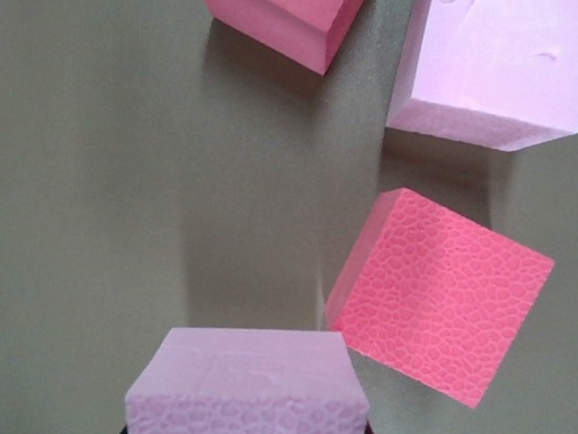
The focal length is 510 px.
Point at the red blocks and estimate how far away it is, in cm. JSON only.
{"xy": [437, 296], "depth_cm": 17.9}
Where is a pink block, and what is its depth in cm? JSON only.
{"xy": [247, 429], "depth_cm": 12.5}
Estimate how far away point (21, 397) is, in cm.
25.5
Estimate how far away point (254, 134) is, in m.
0.24
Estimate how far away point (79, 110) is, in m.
0.24
